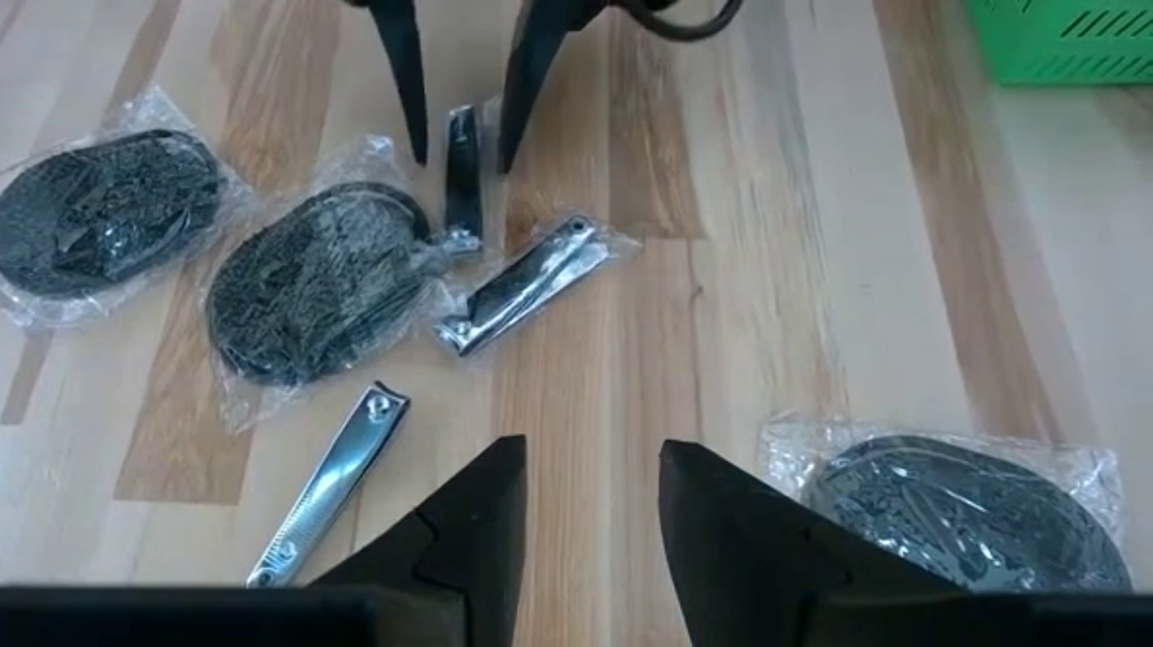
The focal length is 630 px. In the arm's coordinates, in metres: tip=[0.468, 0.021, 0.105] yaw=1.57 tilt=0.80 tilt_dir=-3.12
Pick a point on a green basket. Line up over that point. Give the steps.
Green basket: pixel (1057, 41)
Going straight down, the gripper lands at: (574, 551)
Gap right in the picture ≈ 0.207 m
Gap up in the picture ≈ 0.201 m
Picture right, in the arm's axes = (cos(yaw), sin(yaw)) = (cos(1.57), sin(1.57)) = (0.001, 1.000)
Picture up, in the arm's axes = (-sin(yaw), cos(yaw)) = (-1.000, 0.001)
Move = gap right × picture right + gap up × picture up = 0.207 × (0.001, 1.000) + 0.201 × (-1.000, 0.001) = (-0.201, 0.207) m
Goal = tip + move = (0.468, 0.021) + (-0.201, 0.207) = (0.267, 0.228) m
Length of the move = √((-0.201)² + 0.207²) = 0.289 m
Lined up already (within 0.02 m)? 0.289 ≥ 0.02, so no
